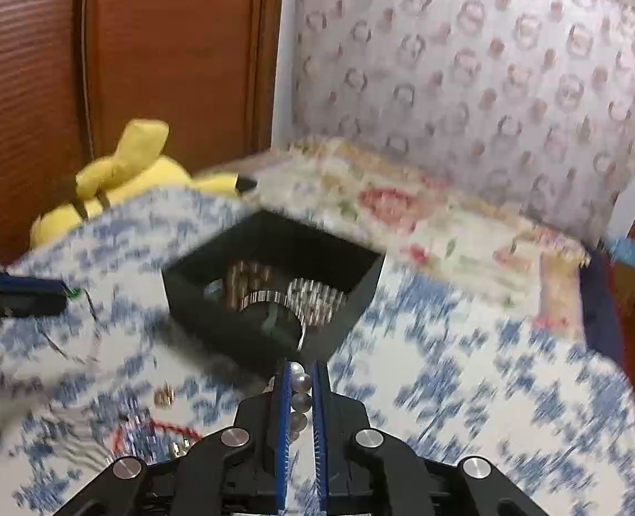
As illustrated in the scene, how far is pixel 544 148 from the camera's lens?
161.4cm

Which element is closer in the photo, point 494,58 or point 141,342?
point 141,342

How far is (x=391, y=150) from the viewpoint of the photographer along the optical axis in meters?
2.098

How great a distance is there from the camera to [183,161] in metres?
1.128

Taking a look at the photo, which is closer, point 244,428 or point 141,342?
point 244,428

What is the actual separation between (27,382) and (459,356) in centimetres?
36.7

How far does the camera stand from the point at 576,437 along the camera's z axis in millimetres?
202

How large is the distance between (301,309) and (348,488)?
219 mm

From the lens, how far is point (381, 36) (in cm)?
176.3

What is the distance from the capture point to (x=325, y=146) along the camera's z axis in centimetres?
142.1

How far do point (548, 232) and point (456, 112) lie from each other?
3.202 ft

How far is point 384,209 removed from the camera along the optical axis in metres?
1.129

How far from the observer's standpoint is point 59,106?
0.658 metres

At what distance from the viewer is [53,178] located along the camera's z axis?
72.5 cm

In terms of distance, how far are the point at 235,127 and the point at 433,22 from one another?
133.4 cm

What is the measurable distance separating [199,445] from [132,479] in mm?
19

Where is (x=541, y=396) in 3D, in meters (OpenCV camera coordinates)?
(0.197, 0.115, 0.238)

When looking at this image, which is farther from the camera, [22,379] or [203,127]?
[203,127]

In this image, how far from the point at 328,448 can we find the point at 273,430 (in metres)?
0.016

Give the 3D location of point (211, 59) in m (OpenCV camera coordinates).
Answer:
(-0.359, -0.705, 1.038)

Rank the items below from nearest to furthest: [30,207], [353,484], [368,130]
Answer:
[353,484]
[30,207]
[368,130]

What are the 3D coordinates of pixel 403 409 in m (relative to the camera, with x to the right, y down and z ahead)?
(0.063, 0.107, 0.227)

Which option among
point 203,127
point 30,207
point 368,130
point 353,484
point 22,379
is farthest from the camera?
point 368,130
